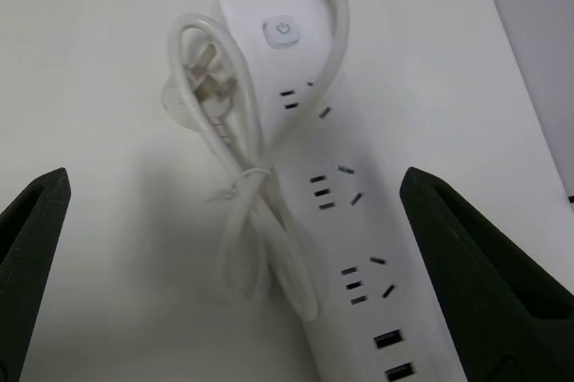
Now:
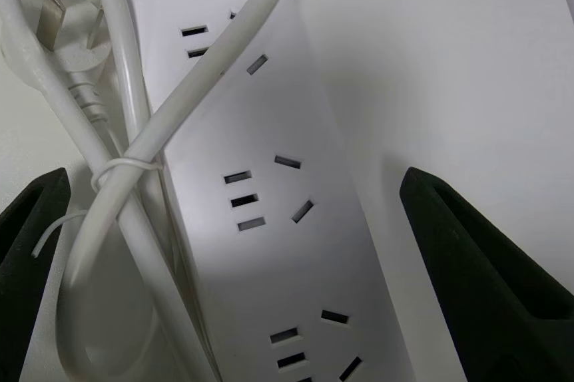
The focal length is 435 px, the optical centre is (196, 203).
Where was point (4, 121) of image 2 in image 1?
[143, 148]
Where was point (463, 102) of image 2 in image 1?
[445, 132]
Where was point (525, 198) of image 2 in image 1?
[492, 199]
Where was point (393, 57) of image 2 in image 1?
[395, 101]
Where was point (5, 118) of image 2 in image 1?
[144, 147]
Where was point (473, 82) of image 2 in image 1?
[452, 117]
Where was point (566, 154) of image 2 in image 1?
[520, 168]
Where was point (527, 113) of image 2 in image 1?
[491, 139]
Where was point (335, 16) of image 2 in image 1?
[354, 74]
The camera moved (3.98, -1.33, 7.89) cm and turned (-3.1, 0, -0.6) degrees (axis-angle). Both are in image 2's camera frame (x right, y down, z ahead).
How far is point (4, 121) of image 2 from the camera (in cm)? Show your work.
Same point in image 1: (143, 148)
Lens distortion: small
With the camera's turn undone = (143, 148) rotated by (3.1, 0, 0.6) degrees = (143, 123)
Parallax in x = 143 − 4 = 139 px
Pixels from centre = 143 − 196 = -53 px
Depth = (focal length × move right − pixels from centre × move ahead) / parallax = (435 × 3.98 − (-53) × 7.89) / 139 = (1731.3 − (-418.17)) / 139 = 2149.47 / 139 = 15.5 cm
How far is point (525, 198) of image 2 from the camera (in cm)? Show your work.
Same point in image 1: (492, 199)
Lens distortion: small
With the camera's turn undone = (492, 199) rotated by (3.1, 0, 0.6) degrees = (493, 179)
Parallax in x = 493 − 525 = -32 px
Pixels from centre = 493 − 196 = 297 px
Depth = (focal length × move right − pixels from centre × move ahead) / parallax = (435 × 3.98 − 297 × 7.89) / (-32) = (1731.3 − 2343.33) / (-32) = -612.03 / (-32) = 19.1 cm
